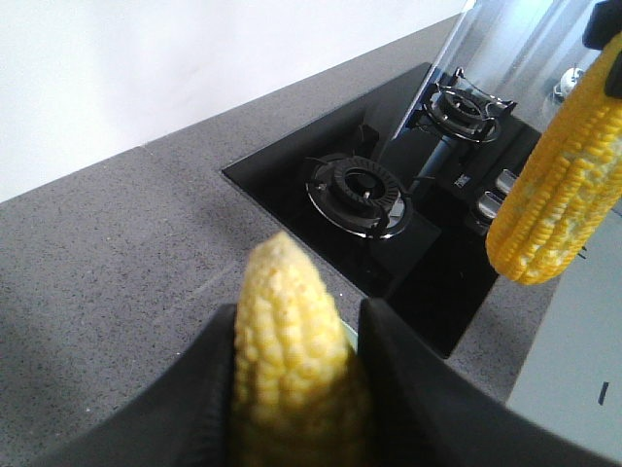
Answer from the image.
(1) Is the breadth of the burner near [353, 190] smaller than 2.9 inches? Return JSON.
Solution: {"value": false}
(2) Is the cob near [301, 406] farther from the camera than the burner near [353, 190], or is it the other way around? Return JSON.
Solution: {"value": "burner"}
